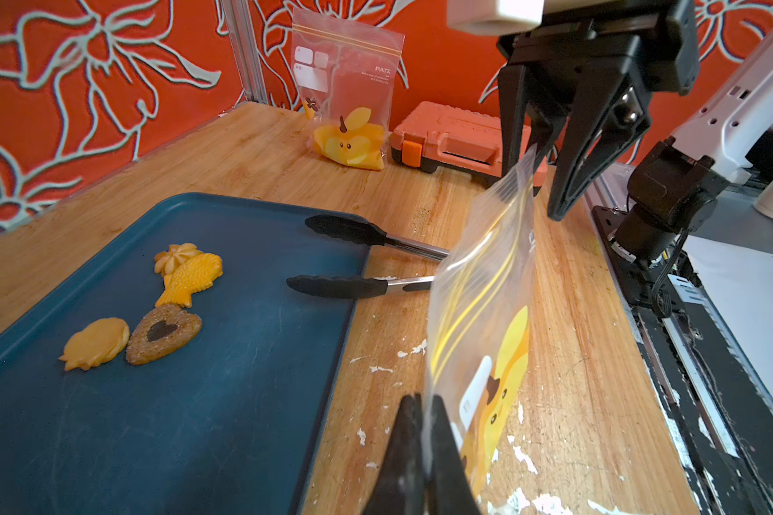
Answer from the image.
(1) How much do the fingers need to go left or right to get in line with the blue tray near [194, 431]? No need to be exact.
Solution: left 170 mm
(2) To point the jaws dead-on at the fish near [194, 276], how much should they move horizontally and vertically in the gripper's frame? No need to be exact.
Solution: left 231 mm, then down 72 mm
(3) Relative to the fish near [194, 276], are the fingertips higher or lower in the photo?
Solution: lower
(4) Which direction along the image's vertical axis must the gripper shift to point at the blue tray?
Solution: down
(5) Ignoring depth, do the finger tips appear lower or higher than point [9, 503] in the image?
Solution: higher
